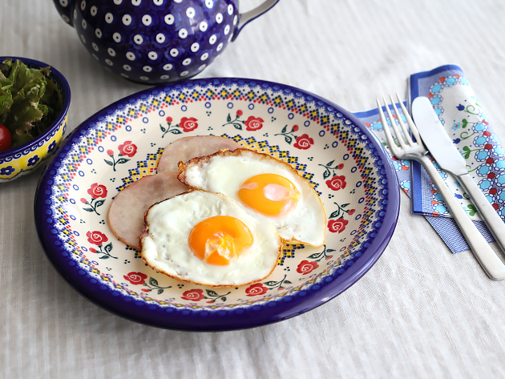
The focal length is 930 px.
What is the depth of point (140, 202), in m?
0.71
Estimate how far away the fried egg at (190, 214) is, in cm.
67.4
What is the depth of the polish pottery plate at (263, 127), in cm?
71.2
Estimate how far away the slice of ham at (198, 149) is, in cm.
75.4
